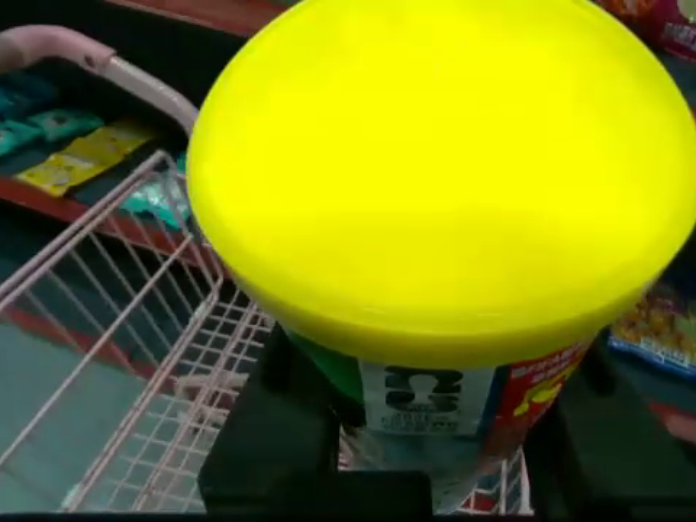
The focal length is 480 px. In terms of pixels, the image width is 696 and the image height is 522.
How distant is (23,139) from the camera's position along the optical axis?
3.021 feet

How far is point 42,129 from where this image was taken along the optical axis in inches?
37.24

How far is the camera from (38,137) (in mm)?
938

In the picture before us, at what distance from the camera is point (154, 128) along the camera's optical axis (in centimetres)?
99.3

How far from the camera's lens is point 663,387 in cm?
65.8

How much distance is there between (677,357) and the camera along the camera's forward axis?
660 millimetres

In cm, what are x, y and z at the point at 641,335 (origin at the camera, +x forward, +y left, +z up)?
(68.6, -45.5, -11.5)

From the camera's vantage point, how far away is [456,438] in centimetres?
7.5

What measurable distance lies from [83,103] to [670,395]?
122.5cm

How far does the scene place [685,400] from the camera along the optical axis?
64.6 centimetres

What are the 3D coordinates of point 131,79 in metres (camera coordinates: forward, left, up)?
(0.463, 0.203, 0.173)

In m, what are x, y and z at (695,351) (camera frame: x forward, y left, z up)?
(0.669, -0.531, -0.138)

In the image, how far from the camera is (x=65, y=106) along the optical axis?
1.035m
